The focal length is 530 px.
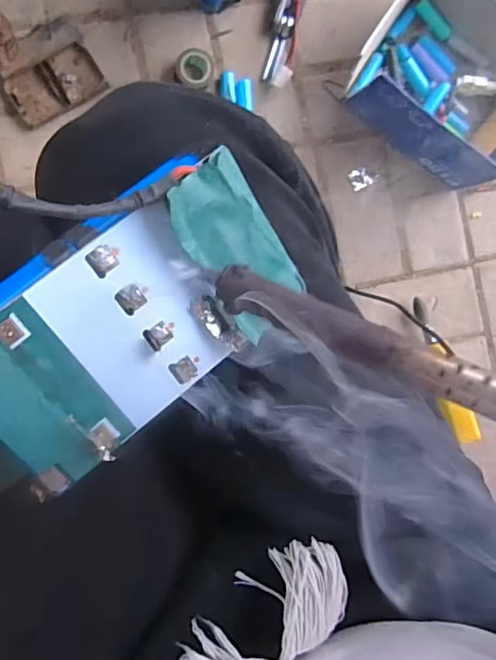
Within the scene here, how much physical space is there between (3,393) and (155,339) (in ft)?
0.189

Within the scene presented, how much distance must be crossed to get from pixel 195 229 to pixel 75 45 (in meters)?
0.553

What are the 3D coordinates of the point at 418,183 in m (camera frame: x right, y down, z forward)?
(0.224, -0.204, 0.741)

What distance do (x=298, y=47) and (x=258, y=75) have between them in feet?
0.226

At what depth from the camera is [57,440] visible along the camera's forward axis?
18.8 centimetres

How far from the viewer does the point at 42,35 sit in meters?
0.587

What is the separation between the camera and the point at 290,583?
11.21 inches

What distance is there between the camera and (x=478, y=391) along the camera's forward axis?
0.150 metres

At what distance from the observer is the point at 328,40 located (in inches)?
28.21

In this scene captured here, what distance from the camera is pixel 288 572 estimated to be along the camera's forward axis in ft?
0.941

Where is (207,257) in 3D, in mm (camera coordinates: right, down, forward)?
(-17, -28, 197)

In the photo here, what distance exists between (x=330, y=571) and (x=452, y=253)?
0.586m

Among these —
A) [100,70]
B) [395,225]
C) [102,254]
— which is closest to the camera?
[102,254]

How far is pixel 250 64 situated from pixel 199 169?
22.55 inches

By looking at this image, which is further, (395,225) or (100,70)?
(395,225)

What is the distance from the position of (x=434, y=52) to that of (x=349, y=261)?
1.000ft

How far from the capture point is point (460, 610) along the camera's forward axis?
0.341 meters

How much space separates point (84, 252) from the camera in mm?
181

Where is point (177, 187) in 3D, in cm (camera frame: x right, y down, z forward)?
(-2.7, -5.2, 18.5)

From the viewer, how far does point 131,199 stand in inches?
7.07

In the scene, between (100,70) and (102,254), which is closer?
(102,254)

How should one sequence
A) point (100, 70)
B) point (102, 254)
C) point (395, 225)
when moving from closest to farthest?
point (102, 254) < point (100, 70) < point (395, 225)
